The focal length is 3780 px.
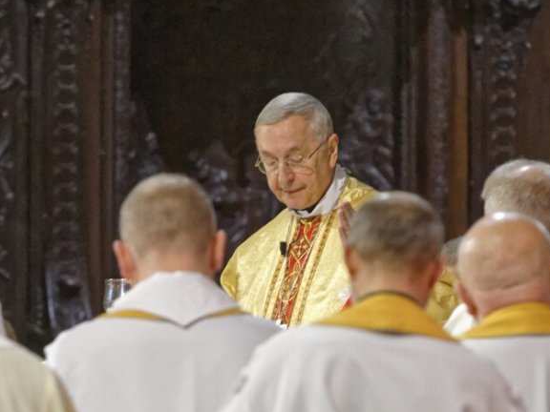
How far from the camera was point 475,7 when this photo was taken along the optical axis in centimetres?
1764

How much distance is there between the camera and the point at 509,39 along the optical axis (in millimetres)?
17635

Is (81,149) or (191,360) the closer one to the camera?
(191,360)

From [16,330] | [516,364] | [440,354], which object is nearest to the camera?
[440,354]

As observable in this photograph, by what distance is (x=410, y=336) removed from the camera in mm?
7940

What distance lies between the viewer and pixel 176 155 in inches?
686

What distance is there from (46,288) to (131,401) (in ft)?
23.2

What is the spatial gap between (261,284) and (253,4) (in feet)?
13.5

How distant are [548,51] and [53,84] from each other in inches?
108

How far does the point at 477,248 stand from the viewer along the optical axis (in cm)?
901

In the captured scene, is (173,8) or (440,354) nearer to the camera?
(440,354)

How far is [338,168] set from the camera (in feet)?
44.9

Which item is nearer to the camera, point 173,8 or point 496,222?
point 496,222

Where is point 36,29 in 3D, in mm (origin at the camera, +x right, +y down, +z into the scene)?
(-1032, -767, 16364)

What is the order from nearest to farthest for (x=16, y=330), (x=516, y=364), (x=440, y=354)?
(x=440, y=354) < (x=516, y=364) < (x=16, y=330)

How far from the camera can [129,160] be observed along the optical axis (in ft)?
55.9

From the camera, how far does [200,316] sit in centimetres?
919

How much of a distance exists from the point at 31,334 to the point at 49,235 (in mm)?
433

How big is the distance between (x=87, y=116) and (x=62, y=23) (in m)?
0.43

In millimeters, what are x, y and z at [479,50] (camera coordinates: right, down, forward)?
(952, -726, 17572)

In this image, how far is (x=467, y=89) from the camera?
17617mm

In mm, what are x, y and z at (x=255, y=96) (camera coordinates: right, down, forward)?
(-91, -511, 17646)

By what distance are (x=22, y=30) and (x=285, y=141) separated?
3499 mm
